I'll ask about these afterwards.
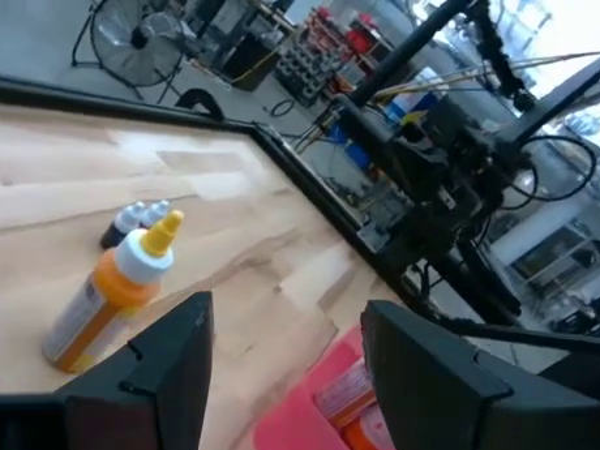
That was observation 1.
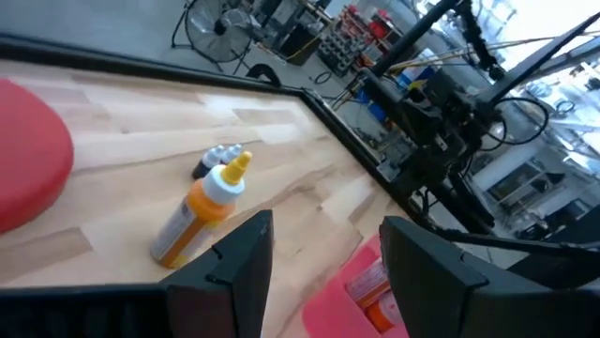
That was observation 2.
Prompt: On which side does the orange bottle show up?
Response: left

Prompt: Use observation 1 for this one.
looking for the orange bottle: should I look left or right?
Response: left

